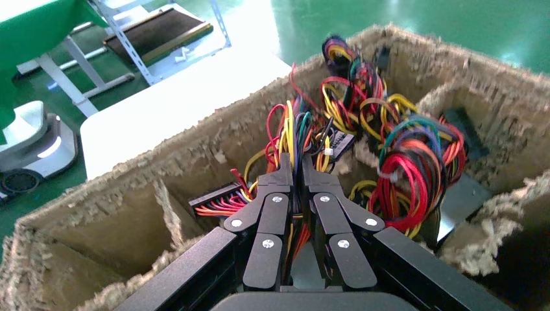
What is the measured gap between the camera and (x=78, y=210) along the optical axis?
0.751 ft

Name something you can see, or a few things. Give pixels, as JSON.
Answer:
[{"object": "wires", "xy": [292, 140]}]

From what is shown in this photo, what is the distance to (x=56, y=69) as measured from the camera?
1.171m

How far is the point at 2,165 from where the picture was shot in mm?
1473

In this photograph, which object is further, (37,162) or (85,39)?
(85,39)

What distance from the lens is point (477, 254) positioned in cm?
16.7

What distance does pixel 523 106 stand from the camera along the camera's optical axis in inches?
8.53

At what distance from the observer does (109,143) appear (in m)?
0.723

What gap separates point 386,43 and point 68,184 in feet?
6.069

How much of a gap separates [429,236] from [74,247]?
29.3 centimetres

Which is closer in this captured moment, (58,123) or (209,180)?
(209,180)

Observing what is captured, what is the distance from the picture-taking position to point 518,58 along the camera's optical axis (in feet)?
4.954

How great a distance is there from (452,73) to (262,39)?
7.096 ft

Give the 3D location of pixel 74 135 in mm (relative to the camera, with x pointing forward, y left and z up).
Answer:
(1812, 1306, 153)

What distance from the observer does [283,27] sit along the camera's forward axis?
2.281m

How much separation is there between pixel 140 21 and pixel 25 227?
2.036m

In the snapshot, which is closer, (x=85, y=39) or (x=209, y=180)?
(x=209, y=180)

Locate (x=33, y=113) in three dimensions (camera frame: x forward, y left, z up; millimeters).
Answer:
(1552, 1350, 250)
